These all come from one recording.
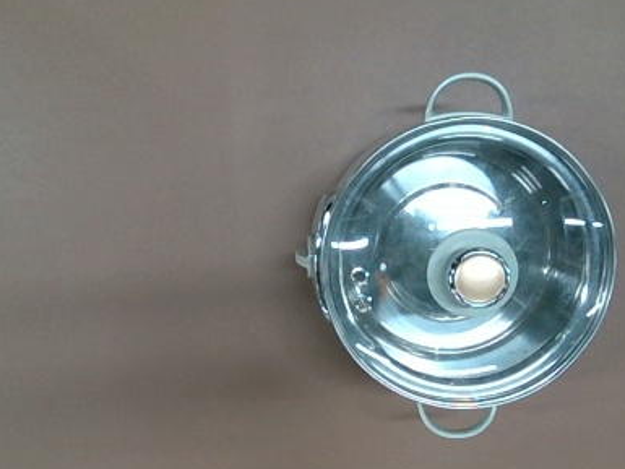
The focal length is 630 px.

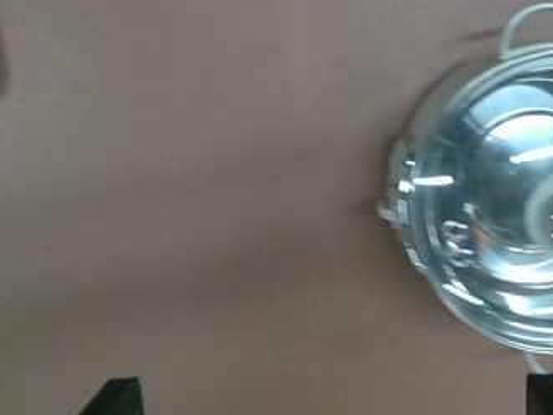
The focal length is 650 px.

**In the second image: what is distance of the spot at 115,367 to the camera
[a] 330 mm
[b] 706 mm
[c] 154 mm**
[b] 706 mm

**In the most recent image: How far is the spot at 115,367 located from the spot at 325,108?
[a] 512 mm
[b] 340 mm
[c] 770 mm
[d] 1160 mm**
[b] 340 mm

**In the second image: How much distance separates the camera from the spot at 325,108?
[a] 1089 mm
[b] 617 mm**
[b] 617 mm

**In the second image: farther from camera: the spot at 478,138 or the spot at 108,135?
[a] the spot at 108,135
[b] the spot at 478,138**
[a] the spot at 108,135

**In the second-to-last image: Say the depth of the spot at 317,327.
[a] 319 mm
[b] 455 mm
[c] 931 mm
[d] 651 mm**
[d] 651 mm

